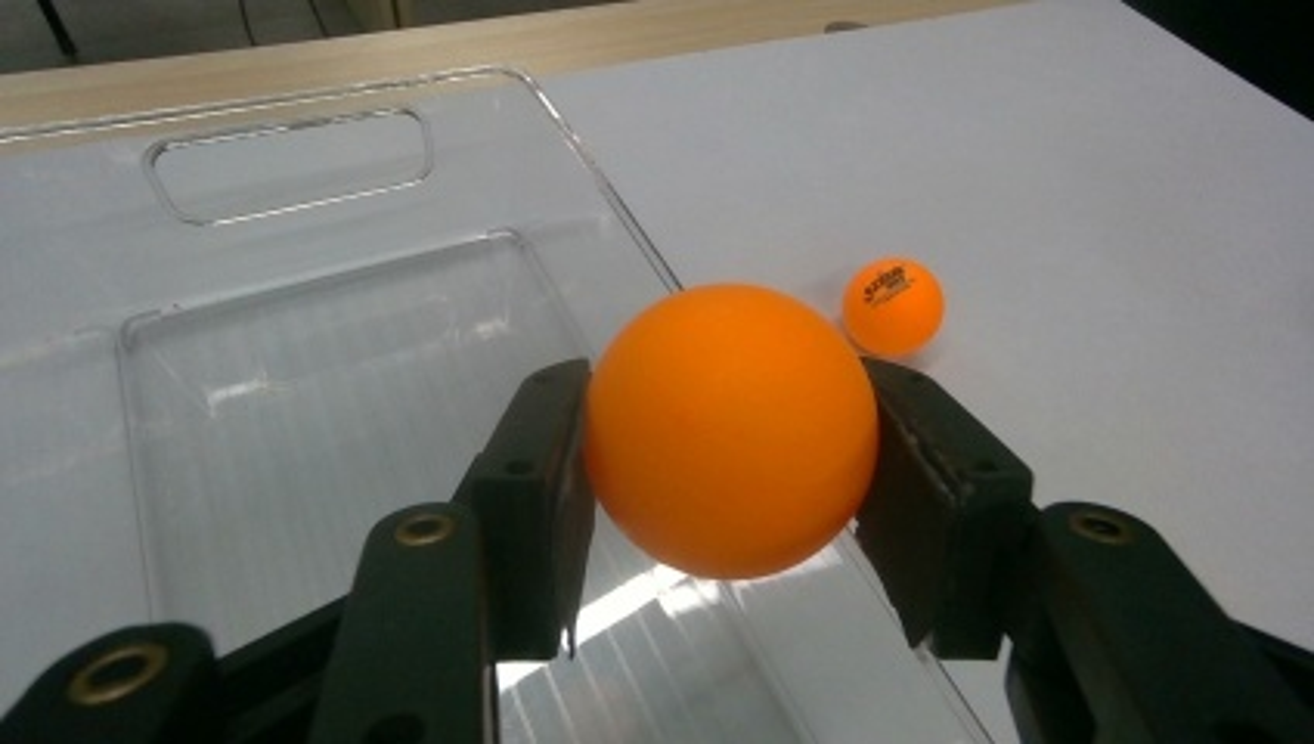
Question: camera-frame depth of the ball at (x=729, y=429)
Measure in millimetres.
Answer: 70 mm

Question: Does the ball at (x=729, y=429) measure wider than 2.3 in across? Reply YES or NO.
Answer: NO

